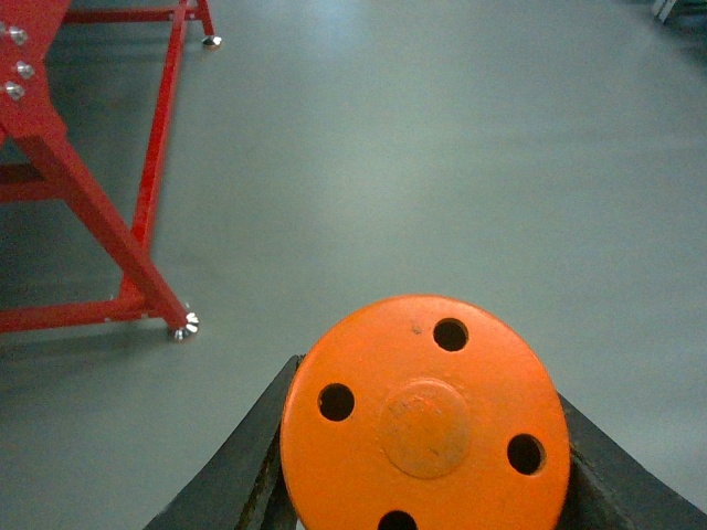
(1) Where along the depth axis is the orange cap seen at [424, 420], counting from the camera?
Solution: 6.9 centimetres
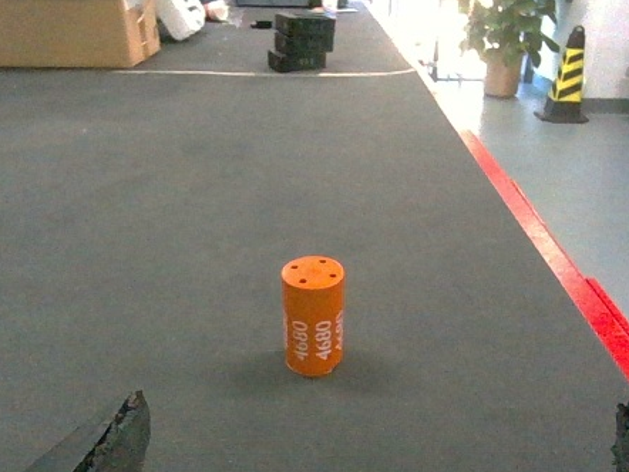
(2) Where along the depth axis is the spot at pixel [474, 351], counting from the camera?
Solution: 44.8 centimetres
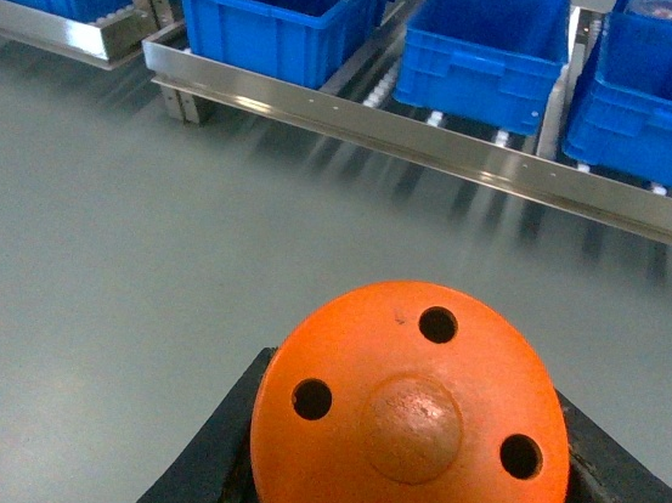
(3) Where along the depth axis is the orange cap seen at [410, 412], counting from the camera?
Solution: 6.8 centimetres
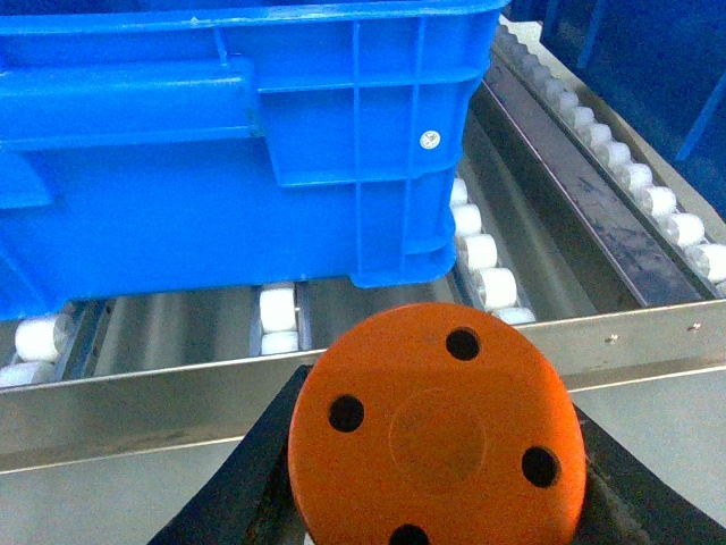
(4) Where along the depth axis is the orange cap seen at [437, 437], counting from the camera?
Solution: 6.6 centimetres
